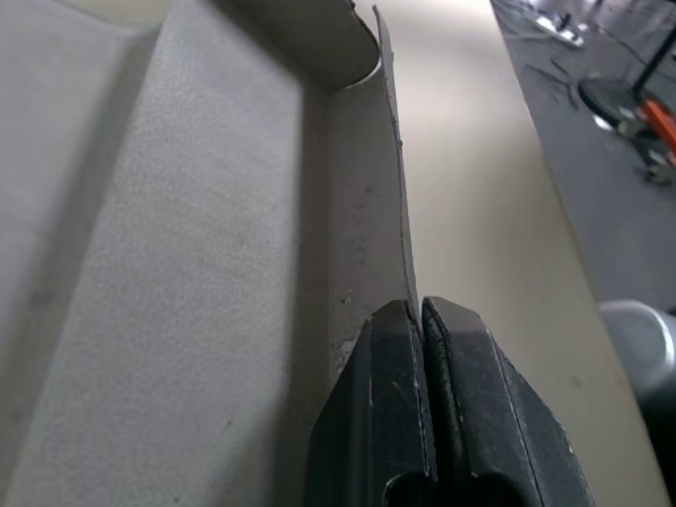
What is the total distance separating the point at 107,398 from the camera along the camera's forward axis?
0.079m

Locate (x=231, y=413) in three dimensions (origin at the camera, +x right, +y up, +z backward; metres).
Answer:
(-0.018, -0.028, -0.090)

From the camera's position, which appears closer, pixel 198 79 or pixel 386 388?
pixel 386 388

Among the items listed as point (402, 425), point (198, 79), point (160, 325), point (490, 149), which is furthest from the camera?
point (490, 149)

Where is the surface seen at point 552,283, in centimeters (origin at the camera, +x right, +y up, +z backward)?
(8.6, -1.2, -20.5)

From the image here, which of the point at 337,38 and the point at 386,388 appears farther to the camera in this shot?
the point at 337,38

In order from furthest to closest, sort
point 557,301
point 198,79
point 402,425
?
1. point 557,301
2. point 198,79
3. point 402,425

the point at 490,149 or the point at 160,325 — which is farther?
the point at 490,149

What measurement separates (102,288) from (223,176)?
0.045 metres

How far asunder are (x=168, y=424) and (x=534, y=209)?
7.82 inches

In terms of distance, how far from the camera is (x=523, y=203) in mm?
237

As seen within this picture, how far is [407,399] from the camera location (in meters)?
0.064

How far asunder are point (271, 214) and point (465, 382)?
0.075 m

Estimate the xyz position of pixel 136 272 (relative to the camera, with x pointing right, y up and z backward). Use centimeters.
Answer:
(-3.6, -0.4, -9.5)

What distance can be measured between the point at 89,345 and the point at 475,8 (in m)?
0.394

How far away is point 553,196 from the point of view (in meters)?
0.248

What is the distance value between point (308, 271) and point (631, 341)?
308 millimetres

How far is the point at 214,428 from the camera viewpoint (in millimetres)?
86

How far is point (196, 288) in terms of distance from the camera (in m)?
0.102

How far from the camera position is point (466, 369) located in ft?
0.224

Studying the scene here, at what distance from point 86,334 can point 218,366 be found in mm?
22

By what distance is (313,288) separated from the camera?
0.395 ft

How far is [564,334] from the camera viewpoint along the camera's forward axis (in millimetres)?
188
